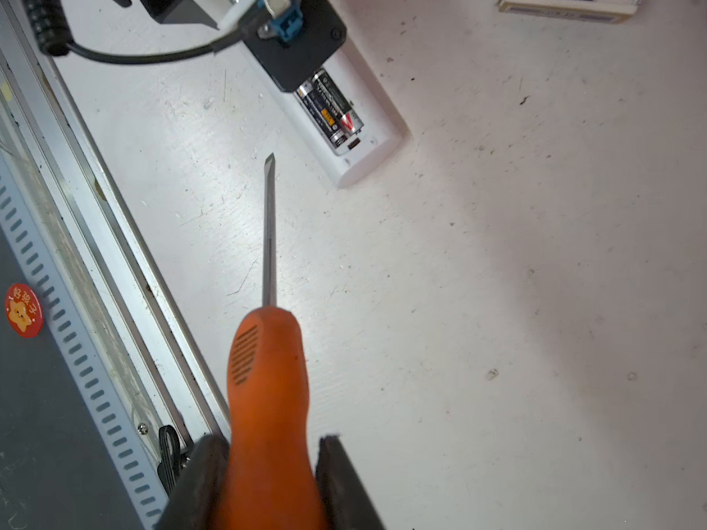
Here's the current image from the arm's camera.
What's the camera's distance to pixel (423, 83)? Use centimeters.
24.1 cm
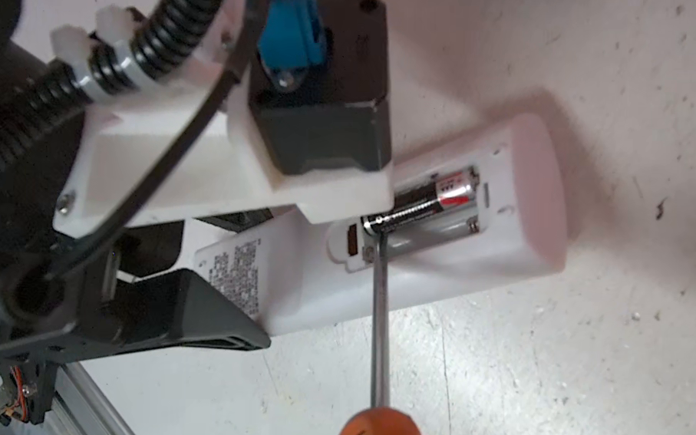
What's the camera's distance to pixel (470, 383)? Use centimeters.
19.1 cm
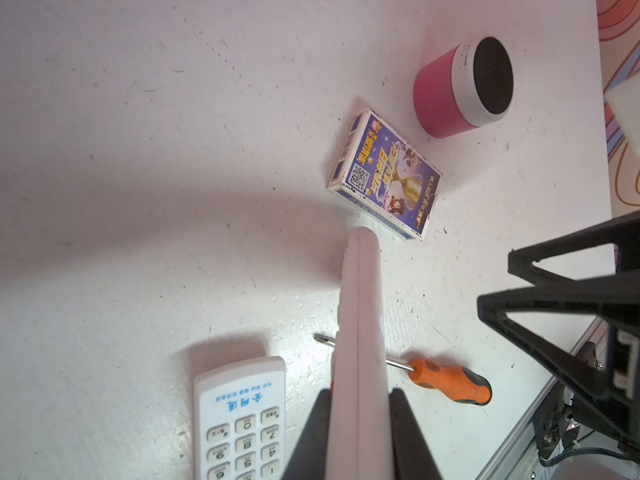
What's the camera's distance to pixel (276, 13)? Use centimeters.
19.3 cm
